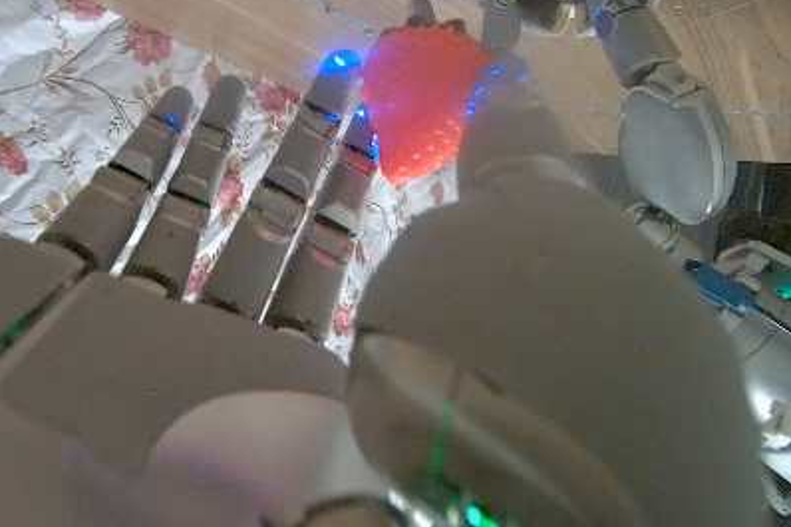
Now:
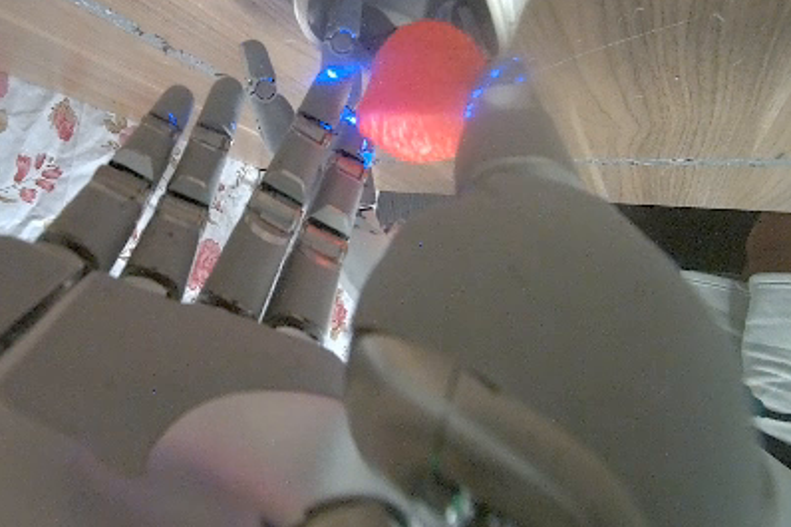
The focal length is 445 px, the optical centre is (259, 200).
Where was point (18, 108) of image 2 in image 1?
[179, 67]
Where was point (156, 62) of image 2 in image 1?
[312, 22]
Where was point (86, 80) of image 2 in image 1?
[237, 40]
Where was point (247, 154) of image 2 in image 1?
hidden
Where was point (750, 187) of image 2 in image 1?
out of view
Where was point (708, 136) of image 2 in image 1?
out of view
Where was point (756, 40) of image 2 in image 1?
out of view
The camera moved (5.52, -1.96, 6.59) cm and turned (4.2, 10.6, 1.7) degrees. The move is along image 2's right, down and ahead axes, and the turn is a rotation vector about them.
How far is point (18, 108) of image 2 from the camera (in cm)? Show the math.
Same point in image 1: (179, 67)
Lens distortion: small, but non-square pixels can throw off triangulation
Depth ~ 50.9 cm
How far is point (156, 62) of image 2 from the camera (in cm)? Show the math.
Same point in image 1: (312, 22)
Lens distortion: small, but non-square pixels can throw off triangulation
Depth ~ 38.9 cm
